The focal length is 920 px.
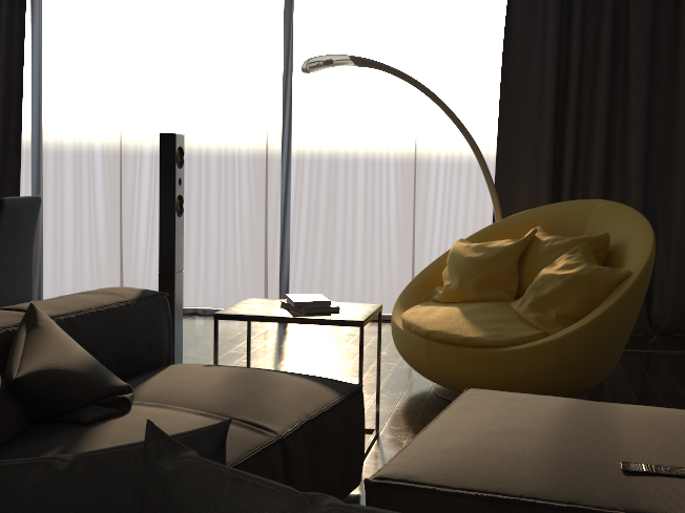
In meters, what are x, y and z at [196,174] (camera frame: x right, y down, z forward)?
(-1.08, -0.61, 6.94)

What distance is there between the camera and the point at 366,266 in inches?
270

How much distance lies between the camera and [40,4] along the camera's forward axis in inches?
273

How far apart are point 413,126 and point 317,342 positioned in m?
1.78

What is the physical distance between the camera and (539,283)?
4420mm

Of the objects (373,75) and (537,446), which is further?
(373,75)

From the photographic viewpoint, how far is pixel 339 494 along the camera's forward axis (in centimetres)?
307

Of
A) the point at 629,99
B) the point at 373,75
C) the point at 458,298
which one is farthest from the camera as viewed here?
the point at 373,75

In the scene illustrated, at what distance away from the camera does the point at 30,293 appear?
4.75 m

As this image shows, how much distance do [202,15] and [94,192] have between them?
1540 millimetres

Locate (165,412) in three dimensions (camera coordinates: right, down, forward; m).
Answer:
(-0.50, 0.44, 2.67)

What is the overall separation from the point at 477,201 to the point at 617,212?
6.62ft

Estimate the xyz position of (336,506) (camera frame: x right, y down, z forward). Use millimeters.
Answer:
(-7, 310, 1157)

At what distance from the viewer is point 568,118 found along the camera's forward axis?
20.4ft

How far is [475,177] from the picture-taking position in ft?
22.0

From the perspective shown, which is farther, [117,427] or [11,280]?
[11,280]

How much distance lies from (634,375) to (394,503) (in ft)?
10.9

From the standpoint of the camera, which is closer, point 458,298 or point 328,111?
point 458,298

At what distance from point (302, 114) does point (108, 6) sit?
1.63 m

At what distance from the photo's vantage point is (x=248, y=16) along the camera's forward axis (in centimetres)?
672

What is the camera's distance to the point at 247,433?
261 cm

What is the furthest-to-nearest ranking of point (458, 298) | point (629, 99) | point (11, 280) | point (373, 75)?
point (373, 75) → point (629, 99) → point (458, 298) → point (11, 280)

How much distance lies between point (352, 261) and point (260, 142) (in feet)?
3.66
